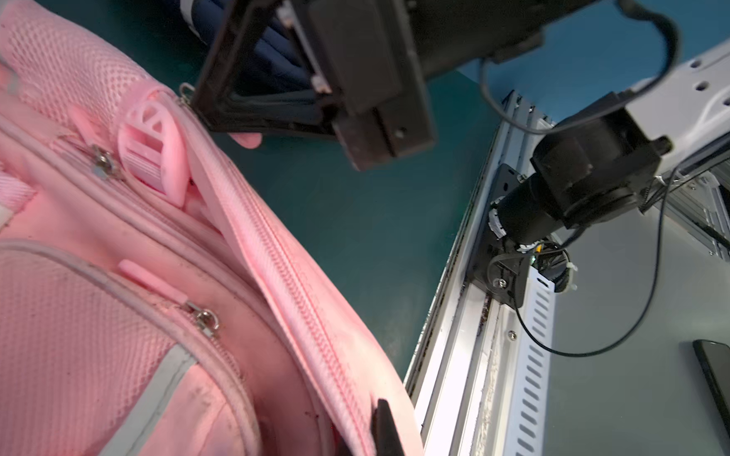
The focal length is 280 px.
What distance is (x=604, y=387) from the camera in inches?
11.48

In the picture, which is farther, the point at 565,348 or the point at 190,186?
the point at 565,348

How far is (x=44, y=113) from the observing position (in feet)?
0.457

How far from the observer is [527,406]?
0.253 m

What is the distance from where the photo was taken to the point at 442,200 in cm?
32.5

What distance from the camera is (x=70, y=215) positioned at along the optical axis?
0.446 feet

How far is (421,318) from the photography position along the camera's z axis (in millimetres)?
255

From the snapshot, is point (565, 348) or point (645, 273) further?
point (645, 273)

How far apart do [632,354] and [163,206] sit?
48.9 cm

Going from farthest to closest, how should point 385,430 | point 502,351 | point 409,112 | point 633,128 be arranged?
point 502,351
point 633,128
point 409,112
point 385,430

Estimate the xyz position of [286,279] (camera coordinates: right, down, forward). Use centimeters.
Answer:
(-2.6, 1.7, 9.4)

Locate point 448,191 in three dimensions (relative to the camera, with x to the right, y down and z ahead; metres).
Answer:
(0.100, -0.039, 0.334)

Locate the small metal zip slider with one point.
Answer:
[184,91]

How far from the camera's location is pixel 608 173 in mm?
218

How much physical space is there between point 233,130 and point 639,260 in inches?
22.08

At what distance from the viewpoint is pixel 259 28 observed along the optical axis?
11.2cm

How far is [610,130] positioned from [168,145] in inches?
11.83

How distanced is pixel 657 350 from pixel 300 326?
19.25 inches
